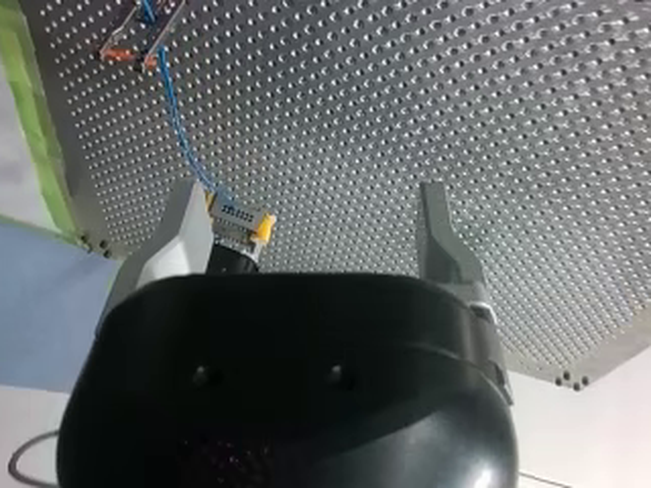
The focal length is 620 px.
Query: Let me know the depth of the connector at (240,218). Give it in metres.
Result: 0.544 metres.
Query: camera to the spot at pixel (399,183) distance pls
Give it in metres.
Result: 0.665 metres.
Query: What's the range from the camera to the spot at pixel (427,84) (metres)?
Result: 0.538 metres.
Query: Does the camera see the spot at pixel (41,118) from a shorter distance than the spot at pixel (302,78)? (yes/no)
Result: No.
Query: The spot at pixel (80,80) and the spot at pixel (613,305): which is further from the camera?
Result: The spot at pixel (613,305).
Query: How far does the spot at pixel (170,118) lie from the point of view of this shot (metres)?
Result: 0.672 metres.
